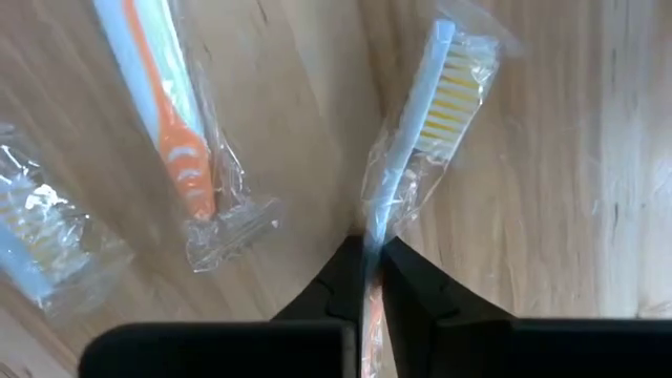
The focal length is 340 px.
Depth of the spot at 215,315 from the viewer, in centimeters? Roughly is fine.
about 11 cm
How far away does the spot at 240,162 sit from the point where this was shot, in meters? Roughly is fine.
about 0.09 m
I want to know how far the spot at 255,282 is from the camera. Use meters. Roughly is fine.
about 0.10 m
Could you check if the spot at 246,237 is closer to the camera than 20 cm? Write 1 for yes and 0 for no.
1
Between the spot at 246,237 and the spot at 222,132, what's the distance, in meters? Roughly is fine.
about 0.03 m
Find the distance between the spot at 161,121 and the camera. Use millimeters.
about 80 mm
